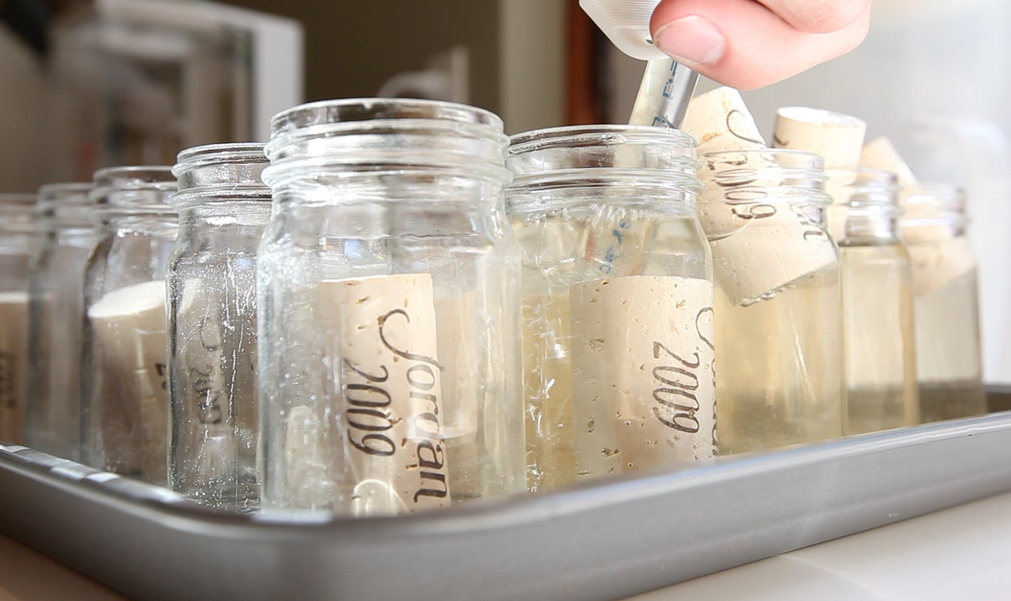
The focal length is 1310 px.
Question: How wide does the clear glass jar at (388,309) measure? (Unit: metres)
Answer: 0.052 m

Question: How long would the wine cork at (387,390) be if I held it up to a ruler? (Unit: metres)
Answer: 0.046 m

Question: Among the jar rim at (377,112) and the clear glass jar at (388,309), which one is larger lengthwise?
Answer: the clear glass jar

